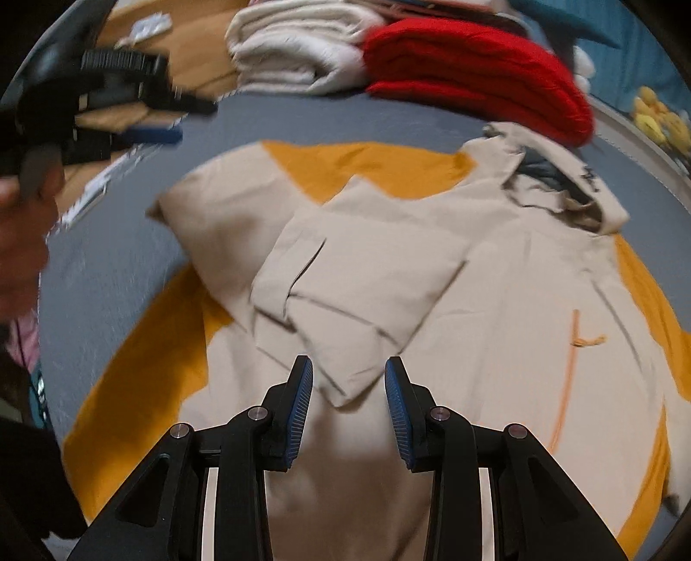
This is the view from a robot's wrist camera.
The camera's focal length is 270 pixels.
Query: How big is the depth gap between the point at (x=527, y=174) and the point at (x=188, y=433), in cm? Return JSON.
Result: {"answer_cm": 22.3}
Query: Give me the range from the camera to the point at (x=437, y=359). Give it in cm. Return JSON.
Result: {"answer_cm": 16.8}
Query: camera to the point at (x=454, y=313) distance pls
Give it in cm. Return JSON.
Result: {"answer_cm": 18.7}
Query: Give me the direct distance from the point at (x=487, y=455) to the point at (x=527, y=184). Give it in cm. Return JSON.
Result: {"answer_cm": 35.1}
